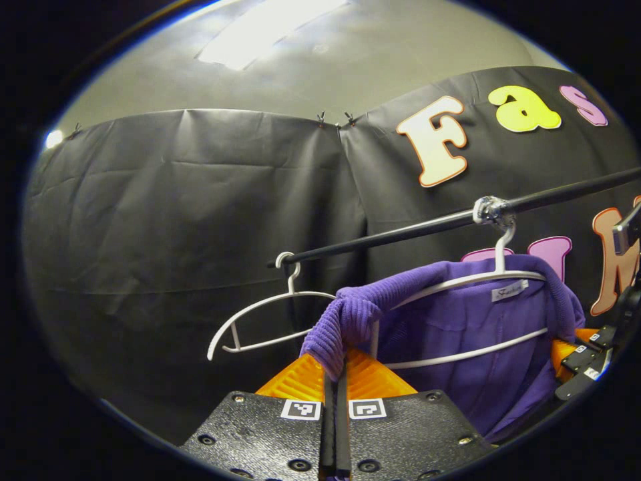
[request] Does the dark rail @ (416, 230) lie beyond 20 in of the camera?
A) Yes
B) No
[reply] B
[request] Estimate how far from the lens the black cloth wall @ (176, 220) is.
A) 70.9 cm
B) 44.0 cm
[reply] B
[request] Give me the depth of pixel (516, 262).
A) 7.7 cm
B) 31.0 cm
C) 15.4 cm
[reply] C
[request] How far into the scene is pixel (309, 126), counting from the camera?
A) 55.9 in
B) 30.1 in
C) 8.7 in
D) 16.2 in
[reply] B
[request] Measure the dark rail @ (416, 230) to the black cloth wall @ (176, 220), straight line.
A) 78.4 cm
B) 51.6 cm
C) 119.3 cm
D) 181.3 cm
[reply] B
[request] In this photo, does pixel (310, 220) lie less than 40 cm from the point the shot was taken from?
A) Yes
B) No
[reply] B
